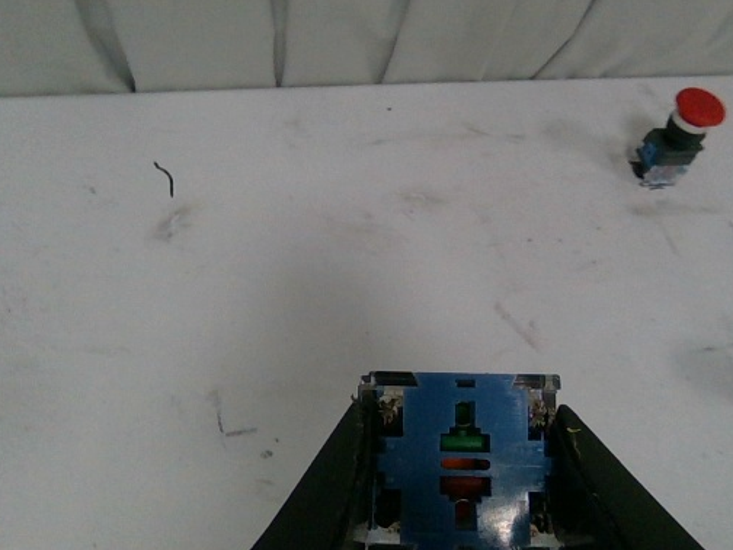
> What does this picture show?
A gripper holds a blue part with green and red bits over a scuffed white surface, with a red push button lying at the upper right and pale fabric hanging along the back.
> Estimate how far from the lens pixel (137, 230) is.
391 millimetres
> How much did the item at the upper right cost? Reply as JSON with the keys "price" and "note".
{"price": null, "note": "The photo doesn't show what it cost, so I can't tell."}
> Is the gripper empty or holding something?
The gripper is holding something between its two dark fingers.
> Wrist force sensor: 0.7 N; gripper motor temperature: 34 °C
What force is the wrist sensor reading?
It reads 0.7 N.
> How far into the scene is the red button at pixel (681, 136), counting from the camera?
419 millimetres
